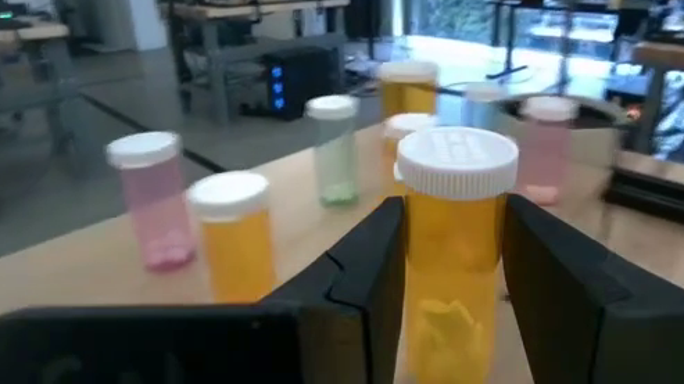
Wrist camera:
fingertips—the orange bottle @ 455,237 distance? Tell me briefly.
The separation between the fingertips and the orange bottle @ 455,237 measures 0.01 m.
